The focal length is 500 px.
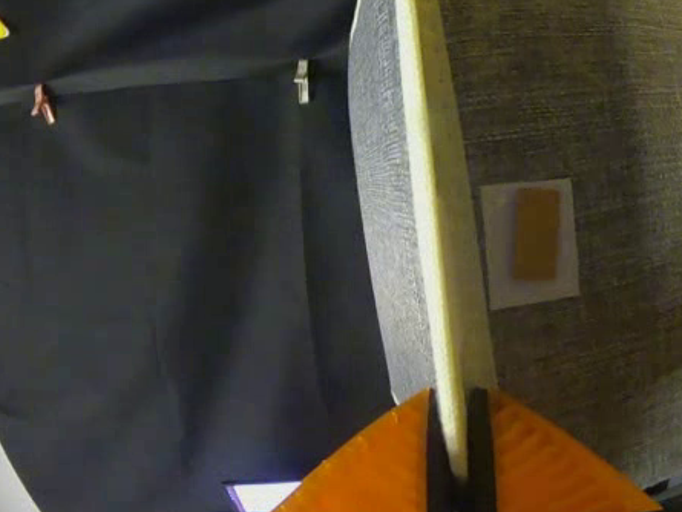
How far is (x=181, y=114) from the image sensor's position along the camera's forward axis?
46.88 inches

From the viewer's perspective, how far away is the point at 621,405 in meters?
0.150

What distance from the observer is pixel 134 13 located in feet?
3.159

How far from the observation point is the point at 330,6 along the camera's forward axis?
0.999 metres

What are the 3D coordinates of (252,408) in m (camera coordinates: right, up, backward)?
(-0.222, -0.408, -1.123)

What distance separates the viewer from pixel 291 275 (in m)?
1.153

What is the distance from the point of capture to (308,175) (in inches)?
46.29

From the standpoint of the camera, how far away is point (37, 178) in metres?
1.176

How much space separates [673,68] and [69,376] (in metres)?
1.374

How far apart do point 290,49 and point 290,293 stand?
0.675 metres

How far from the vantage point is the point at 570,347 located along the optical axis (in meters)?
0.146

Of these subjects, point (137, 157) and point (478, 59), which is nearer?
point (478, 59)

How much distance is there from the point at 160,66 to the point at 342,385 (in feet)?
3.235

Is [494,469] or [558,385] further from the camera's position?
[558,385]

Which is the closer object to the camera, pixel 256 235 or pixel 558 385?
pixel 558 385

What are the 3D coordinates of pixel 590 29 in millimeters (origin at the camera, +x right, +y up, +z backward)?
(78, 84, -133)

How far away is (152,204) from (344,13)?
2.246 feet
